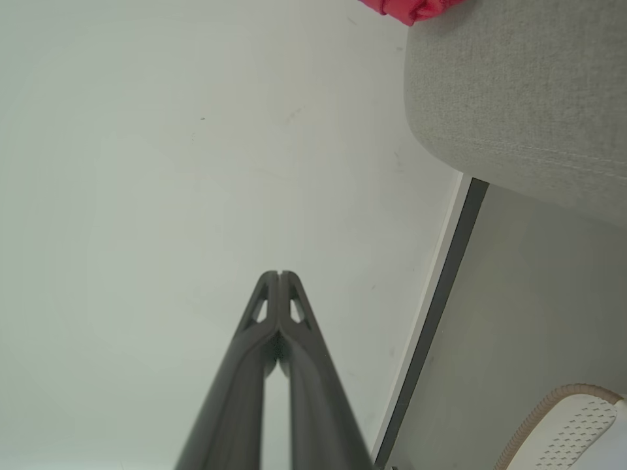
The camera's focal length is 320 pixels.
How far off is point (407, 400) from whoever took this picture, in centimetres?
Answer: Along the camera's viewing axis, point (407, 400) is 89.3 cm out.
Looking at this photo, is point (567, 145) farther from the camera than point (39, 138)? Return a boolean.
Answer: False
camera to point (44, 104) distance pls
(Unit: centimetres)
Answer: Point (44, 104) has a depth from the camera of 52.3 cm.
